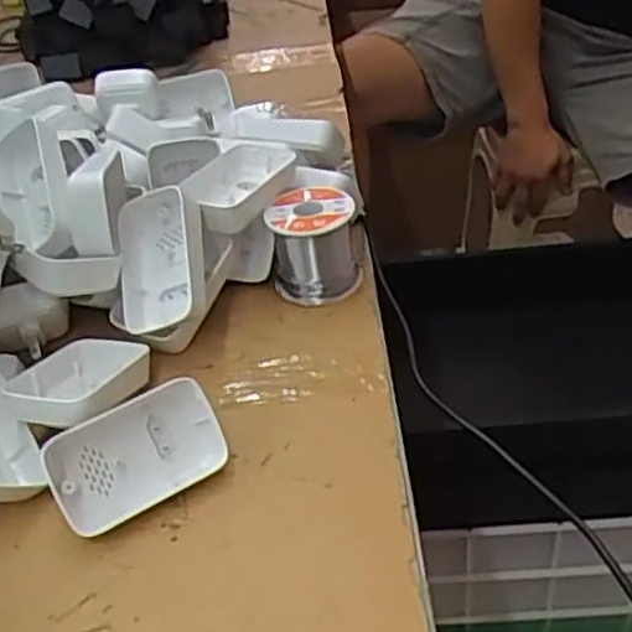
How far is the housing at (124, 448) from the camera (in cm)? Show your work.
Edge pixels: (53, 499), (218, 419)
True size ≈ 10.3 cm
Size in the image = √((218 - 53)² + (499 - 419)²) = 183 px
Focal length ≈ 850 px
Depth = focal length · true size / size in the image = 850 · 10.3 / 183 = 47.8 cm
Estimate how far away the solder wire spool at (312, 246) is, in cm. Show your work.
Edge pixels: (311, 186), (311, 306)
True size ≈ 8.8 cm
Size in the image = 306 - 186 = 120 px
Depth = focal length · true size / size in the image = 850 · 8.8 / 120 = 62.3 cm
